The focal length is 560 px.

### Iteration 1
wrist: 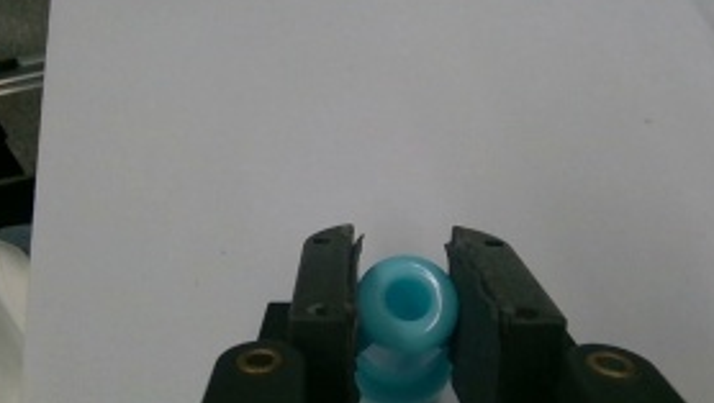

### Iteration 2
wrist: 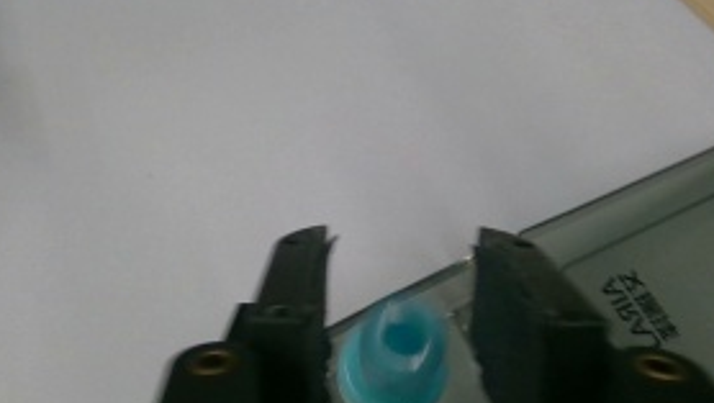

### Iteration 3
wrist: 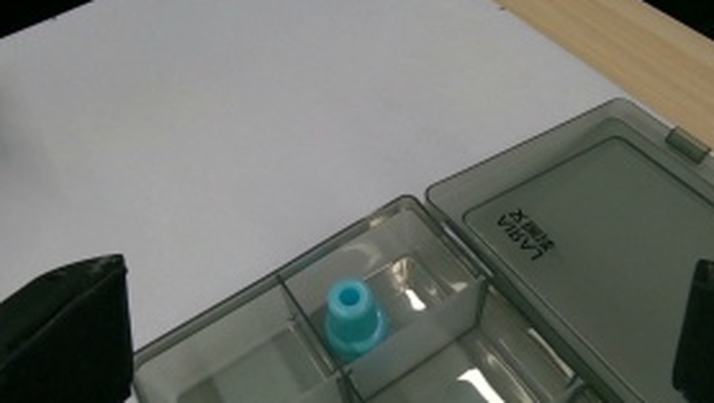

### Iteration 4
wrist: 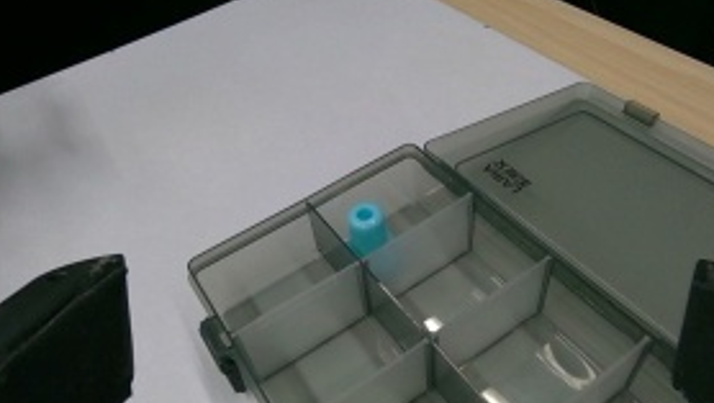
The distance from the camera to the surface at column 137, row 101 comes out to 43.1 cm.
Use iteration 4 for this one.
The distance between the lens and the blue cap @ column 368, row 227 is 26.1 cm.
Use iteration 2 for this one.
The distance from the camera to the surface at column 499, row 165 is 23.0 cm.
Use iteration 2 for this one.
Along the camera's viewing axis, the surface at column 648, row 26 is 25.9 cm out.
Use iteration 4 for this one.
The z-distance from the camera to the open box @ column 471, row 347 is 23.8 cm.
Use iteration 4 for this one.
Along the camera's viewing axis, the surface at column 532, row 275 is 23.2 cm out.
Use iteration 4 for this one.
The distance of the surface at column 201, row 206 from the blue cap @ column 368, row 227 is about 12.8 cm.
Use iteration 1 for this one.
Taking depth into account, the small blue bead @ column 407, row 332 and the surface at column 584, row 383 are 2.8 cm apart.
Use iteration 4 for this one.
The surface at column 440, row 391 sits 23.2 cm from the camera.
